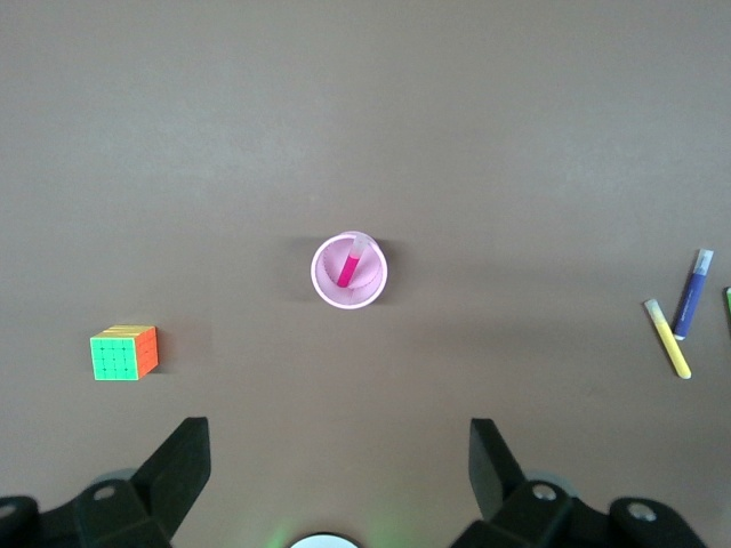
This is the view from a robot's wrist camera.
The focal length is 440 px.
left-right and up-down from the tool axis to the pink marker: Right: 0.001 m, then up: 0.073 m.
TCP to the pink marker along tool axis: 0.391 m.
fingertip distance (the pink cup): 0.418 m.
